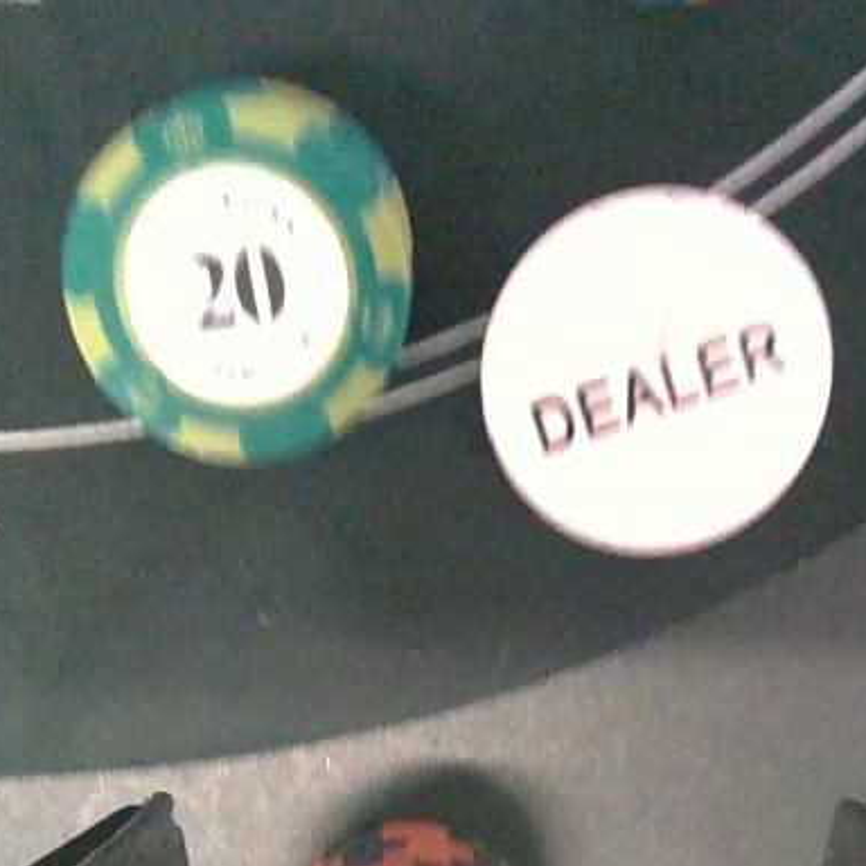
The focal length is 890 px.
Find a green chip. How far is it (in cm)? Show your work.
Position in the image: (237, 249)
Opposite edges: (236, 84), (236, 463)
Size in pixels = 463 - 84 = 379 px
Real size ≈ 4.3 cm
Depth = focal length × real size / size in pixels = 890 × 4.3 / 379 = 10.1 cm
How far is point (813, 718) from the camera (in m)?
0.137
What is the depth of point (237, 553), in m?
0.126
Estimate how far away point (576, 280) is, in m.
0.115
